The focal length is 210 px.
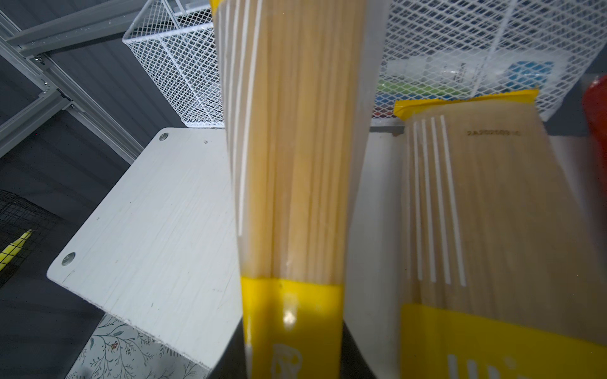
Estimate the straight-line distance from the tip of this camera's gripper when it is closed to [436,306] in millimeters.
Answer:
68

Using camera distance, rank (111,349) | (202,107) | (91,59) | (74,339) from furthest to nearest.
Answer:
1. (74,339)
2. (111,349)
3. (91,59)
4. (202,107)

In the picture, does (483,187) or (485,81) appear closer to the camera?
(483,187)

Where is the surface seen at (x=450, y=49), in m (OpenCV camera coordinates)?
(0.110, -0.089, 0.148)

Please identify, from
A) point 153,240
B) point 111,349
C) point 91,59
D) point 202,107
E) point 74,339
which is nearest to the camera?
point 153,240

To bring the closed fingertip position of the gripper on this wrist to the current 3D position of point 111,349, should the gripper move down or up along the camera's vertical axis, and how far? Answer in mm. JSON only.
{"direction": "down", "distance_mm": 318}

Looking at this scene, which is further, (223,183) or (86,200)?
(86,200)

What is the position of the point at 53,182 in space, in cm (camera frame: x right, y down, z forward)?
(-56.0, -0.5, 49.8)

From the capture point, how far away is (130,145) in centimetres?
62.6

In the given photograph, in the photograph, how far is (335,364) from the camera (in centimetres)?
6.3

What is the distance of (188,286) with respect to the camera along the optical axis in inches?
6.45

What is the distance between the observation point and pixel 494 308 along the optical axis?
8.9 cm

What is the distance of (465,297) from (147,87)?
568 millimetres

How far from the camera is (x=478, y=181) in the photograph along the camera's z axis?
12.0 cm

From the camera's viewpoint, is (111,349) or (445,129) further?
(111,349)

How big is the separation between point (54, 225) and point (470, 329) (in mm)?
596

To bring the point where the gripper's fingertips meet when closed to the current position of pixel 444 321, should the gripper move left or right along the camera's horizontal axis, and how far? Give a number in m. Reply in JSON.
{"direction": "right", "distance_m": 0.068}

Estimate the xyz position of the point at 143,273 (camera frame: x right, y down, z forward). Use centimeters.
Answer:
(-12.7, 7.1, 18.1)

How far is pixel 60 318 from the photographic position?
526mm

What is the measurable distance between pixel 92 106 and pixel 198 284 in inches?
24.52

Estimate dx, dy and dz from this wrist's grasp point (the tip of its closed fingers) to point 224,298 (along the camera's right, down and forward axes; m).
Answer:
(-0.048, 0.026, 0.057)

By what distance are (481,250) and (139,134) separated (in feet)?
2.401

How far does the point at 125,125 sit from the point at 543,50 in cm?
76.3

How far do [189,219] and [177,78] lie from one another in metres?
0.144

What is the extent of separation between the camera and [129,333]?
1.696 feet

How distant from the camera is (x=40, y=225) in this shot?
0.375 m

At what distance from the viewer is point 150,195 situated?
0.769 ft
